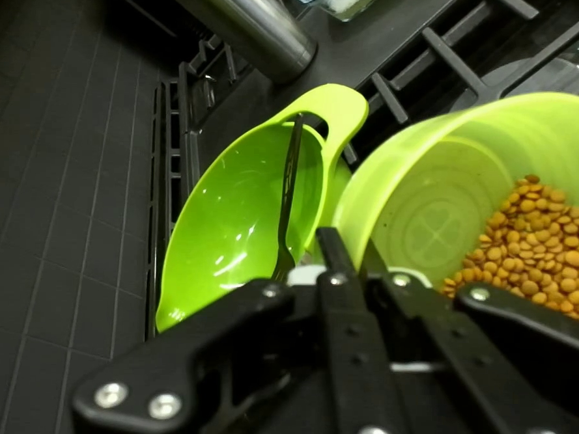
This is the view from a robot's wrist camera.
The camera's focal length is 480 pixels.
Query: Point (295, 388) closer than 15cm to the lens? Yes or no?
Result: Yes.
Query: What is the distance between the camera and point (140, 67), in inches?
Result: 36.3in.
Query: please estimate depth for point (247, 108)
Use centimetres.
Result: 65.8cm.
